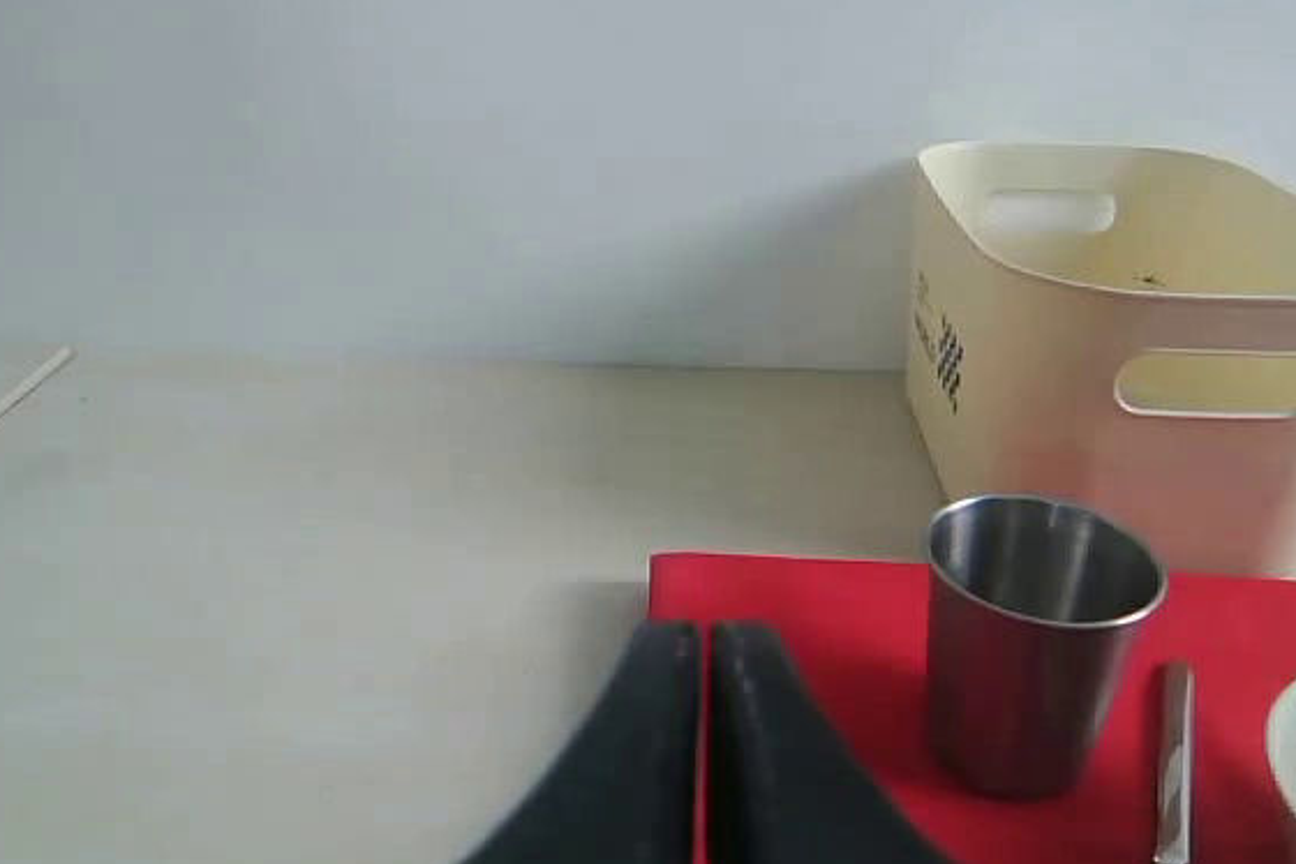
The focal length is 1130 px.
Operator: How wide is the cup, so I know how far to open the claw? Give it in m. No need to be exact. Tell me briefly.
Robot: Just about 0.06 meters.
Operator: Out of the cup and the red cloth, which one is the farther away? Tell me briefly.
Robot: The cup, I'd say.
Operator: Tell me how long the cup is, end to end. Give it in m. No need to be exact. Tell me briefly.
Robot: Around 0.10 meters, longest side.
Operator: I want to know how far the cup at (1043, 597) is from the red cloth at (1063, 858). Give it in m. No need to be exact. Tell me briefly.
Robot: That's roughly 0.09 meters.
